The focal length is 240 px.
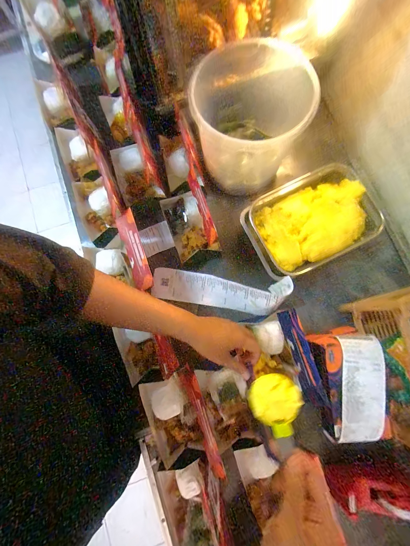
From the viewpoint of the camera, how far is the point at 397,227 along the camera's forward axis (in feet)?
2.017

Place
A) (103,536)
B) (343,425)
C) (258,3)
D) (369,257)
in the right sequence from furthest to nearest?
(103,536) → (369,257) → (258,3) → (343,425)

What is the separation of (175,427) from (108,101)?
2.796 ft

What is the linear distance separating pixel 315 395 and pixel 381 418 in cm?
11.1

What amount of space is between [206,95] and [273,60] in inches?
6.56

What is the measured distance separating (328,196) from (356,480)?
2.071 ft

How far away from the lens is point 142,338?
0.554m

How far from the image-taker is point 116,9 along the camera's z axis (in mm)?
612

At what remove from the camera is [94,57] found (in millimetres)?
715

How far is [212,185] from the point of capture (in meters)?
0.650

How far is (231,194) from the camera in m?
0.680

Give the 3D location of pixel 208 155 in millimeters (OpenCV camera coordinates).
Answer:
(8, -277, 569)

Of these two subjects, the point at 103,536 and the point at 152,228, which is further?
the point at 103,536

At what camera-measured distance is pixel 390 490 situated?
0.477 meters

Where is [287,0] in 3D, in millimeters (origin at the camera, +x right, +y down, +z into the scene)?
(164, -547, 485)

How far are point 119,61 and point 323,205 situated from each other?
24.51 inches

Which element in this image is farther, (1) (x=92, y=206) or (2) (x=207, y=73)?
(1) (x=92, y=206)

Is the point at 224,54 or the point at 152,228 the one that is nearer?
the point at 224,54

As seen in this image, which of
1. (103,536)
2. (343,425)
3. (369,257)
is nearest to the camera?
(343,425)

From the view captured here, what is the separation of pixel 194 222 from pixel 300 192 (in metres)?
0.280

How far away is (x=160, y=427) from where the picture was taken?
0.535 metres

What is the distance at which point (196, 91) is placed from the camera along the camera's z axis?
567mm

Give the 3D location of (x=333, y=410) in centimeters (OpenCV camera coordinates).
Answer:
(24.8, 26.5, 46.6)
